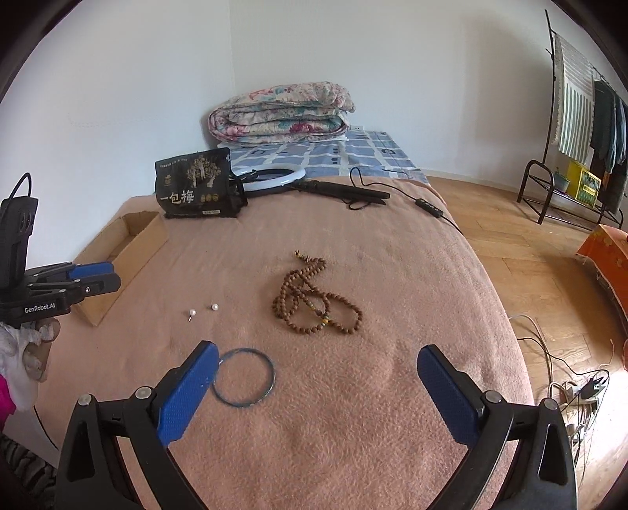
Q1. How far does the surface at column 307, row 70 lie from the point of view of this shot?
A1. 116.5 centimeters.

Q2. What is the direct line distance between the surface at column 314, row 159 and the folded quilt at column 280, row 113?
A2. 43.3 centimeters.

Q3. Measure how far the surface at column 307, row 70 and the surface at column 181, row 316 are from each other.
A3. 163.5 centimeters.

